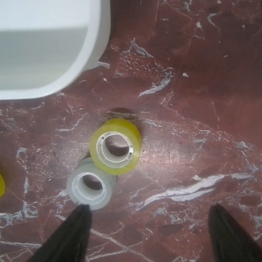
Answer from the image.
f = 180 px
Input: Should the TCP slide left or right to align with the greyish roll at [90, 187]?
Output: left
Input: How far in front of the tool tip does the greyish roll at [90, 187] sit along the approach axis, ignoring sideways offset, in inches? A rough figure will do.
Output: 3 inches
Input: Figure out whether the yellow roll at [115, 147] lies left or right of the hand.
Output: left
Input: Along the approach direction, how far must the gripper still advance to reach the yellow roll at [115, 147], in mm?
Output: 88 millimeters
